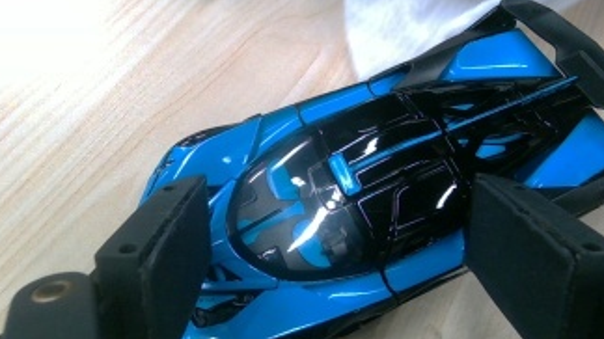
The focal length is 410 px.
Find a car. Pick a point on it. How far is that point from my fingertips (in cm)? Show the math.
Where the fingertips would meet: pixel (334, 204), depth ~ 11.4 cm
Car: pixel (340, 174), depth ~ 10.4 cm
Forward = object depth - fingertip depth = 10.4 - 11.4 = -1.0 cm
Right of the fingertips ~ 0.1 cm
Down from the fingertips ~ -0.8 cm
Distance = sqrt(forward**2 + right**2 + down**2) = sqrt((-1.0)**2 + 0.1**2 + (-0.8)**2) = 1.3 cm
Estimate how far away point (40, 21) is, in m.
0.17
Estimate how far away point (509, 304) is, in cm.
7.7
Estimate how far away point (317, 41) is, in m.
0.16
